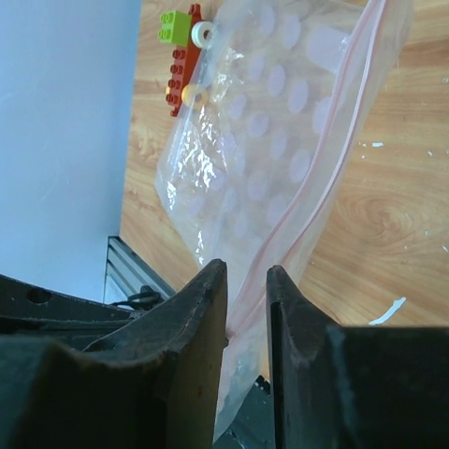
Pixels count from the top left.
To place the bag at pixel x=299, y=55 at the small white scrap at pixel x=398, y=303, the robot would have to move it horizontally to the right in the image.
In image terms, the vertical direction the bag at pixel x=299, y=55 must move to reach the small white scrap at pixel x=398, y=303 is down.
